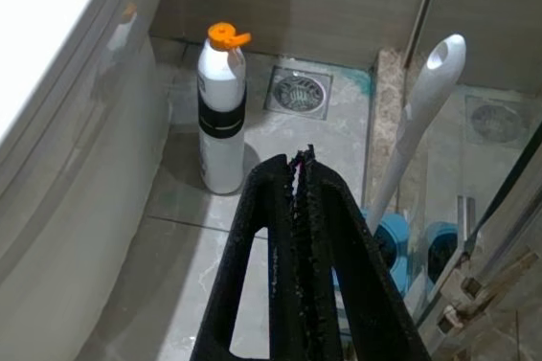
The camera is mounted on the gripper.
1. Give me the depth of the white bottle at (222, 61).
27.8in
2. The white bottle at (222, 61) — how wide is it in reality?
2.2in
